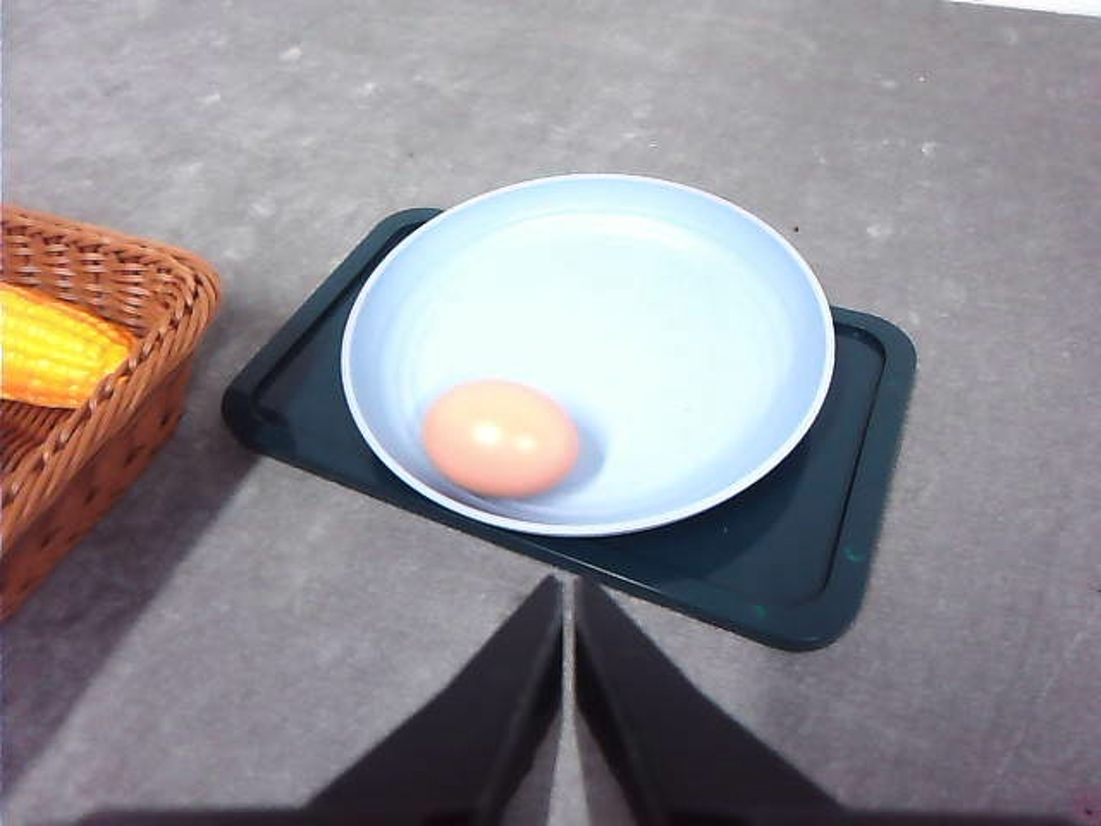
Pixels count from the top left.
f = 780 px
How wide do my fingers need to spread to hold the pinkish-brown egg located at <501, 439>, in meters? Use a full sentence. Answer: The pinkish-brown egg located at <501, 439> has a width of 0.056 m.
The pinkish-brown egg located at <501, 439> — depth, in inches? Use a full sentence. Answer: In camera coordinates, the pinkish-brown egg located at <501, 439> has a depth of 10.7 in.
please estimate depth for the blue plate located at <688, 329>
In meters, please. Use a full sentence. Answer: In this image, the depth of the blue plate located at <688, 329> is roughly 0.346 m.
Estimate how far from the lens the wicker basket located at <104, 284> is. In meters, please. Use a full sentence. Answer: From the viewpoint of this photo, the wicker basket located at <104, 284> is 0.326 m away.
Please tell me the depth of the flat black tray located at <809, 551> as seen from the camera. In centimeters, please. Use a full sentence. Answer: From the viewpoint of this photo, the flat black tray located at <809, 551> is 28.0 cm away.
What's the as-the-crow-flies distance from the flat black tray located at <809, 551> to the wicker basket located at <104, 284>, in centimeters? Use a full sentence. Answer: The direct distance between the flat black tray located at <809, 551> and the wicker basket located at <104, 284> works out to 30.1 cm.
